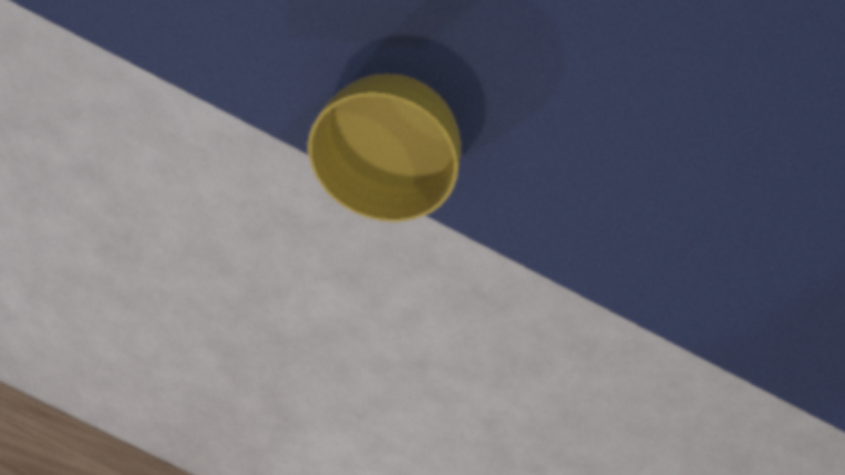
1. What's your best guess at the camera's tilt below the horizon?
~51 deg
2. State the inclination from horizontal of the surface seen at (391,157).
~0 deg
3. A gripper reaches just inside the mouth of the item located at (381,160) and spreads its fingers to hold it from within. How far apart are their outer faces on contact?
~7 centimetres
